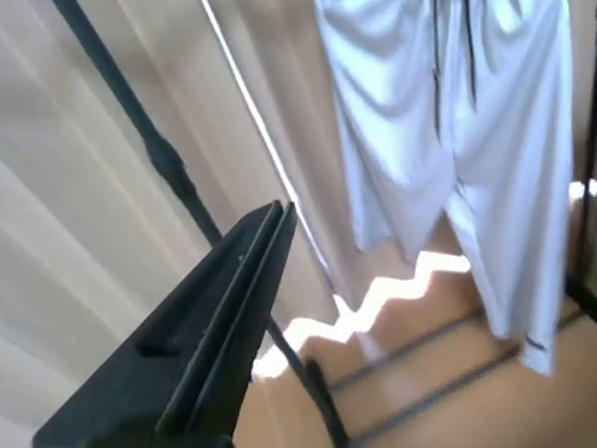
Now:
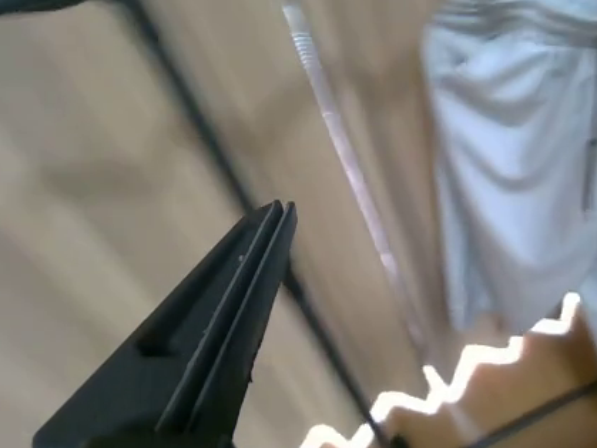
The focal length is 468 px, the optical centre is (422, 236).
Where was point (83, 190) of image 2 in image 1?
out of view
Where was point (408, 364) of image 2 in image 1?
[318, 292]
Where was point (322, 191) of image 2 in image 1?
[224, 120]
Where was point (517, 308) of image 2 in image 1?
[403, 228]
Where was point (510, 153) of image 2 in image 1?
[385, 83]
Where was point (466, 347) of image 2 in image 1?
[375, 279]
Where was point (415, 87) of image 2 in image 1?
[310, 27]
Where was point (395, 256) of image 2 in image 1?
[294, 180]
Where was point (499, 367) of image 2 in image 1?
[407, 301]
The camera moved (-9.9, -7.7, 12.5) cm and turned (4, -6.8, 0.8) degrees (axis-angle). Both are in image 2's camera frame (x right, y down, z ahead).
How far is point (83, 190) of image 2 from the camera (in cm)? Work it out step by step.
Same point in image 1: out of view, so can't triangulate
Depth ≈ 67.1 cm
